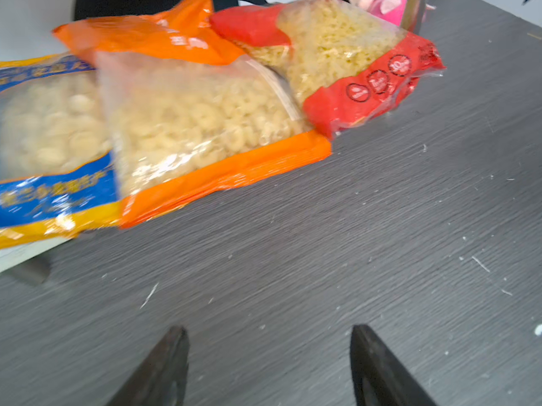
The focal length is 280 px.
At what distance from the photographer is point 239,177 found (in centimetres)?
23.6

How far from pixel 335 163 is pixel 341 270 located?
0.408ft

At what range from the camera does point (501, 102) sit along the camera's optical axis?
369 millimetres

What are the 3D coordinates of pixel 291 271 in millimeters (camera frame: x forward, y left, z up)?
(277, -21, -61)

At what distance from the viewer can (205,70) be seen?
0.255 m

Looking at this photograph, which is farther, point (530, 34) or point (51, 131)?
point (530, 34)

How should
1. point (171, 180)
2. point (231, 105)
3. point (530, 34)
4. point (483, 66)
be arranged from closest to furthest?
point (171, 180)
point (231, 105)
point (483, 66)
point (530, 34)

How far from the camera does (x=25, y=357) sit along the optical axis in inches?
10.12

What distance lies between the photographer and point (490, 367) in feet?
0.744

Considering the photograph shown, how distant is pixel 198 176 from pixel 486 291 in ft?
0.861

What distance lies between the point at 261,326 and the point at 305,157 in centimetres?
14.7

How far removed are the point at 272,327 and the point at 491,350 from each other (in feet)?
0.568

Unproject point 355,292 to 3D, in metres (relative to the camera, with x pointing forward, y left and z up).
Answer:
(0.263, -0.077, -0.075)

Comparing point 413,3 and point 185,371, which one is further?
point 413,3

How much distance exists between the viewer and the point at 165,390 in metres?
0.073

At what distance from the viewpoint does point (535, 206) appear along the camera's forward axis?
0.950 ft

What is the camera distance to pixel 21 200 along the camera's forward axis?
8.47 inches

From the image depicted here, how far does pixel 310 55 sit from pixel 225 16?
112 mm

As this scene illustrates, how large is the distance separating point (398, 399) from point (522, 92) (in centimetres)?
47.1

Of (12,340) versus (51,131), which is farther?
(12,340)

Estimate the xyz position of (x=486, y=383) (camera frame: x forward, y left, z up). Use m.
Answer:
(0.222, -0.160, -0.125)

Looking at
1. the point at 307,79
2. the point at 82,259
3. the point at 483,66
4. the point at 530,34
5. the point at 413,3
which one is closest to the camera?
the point at 307,79

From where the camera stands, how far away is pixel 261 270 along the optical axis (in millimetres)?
280
